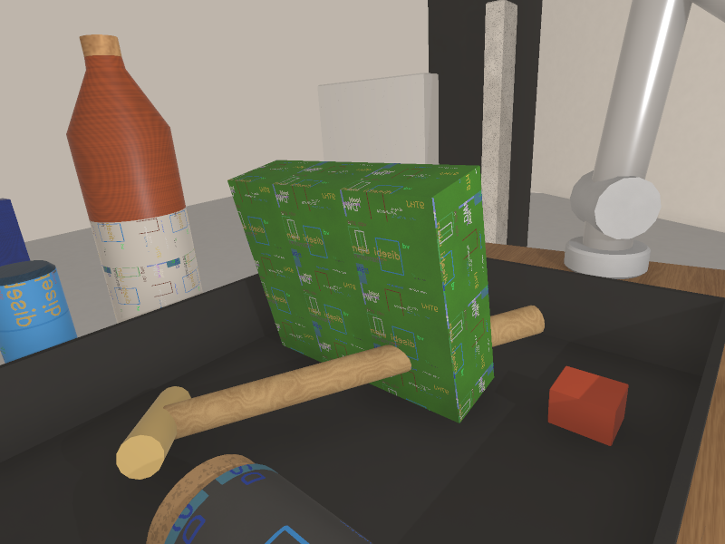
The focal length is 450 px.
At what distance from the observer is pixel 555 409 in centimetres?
33.4

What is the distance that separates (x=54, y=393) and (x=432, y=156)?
1294 millimetres

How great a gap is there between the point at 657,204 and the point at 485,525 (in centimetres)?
49.9

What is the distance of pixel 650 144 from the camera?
57.0 centimetres

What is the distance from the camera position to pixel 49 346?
1.192ft

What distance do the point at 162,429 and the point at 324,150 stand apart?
1.471 metres

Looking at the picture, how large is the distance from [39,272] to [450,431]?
34.3 centimetres

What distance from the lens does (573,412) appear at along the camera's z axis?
1.067 ft

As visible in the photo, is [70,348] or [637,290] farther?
[637,290]

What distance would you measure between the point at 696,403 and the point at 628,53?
1.583 feet

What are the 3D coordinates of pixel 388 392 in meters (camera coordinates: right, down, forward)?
(0.023, 0.105, 0.393)

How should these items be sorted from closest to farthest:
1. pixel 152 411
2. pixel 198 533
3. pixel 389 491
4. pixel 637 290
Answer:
1. pixel 198 533
2. pixel 389 491
3. pixel 152 411
4. pixel 637 290

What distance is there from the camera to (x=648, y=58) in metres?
0.536

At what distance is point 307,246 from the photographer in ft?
1.207

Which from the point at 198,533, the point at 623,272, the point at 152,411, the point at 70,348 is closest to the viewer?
the point at 198,533

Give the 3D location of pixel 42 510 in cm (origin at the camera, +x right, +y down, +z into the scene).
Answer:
(-20.9, 15.6, 29.3)

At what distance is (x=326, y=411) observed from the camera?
373mm

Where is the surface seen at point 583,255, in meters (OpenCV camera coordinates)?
(0.305, -0.023, 0.620)

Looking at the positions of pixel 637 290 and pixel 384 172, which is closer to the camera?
pixel 384 172

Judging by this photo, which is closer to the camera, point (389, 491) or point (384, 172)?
point (389, 491)

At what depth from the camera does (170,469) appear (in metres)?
0.321

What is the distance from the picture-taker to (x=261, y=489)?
0.208 metres

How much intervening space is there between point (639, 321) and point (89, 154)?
1.667 ft
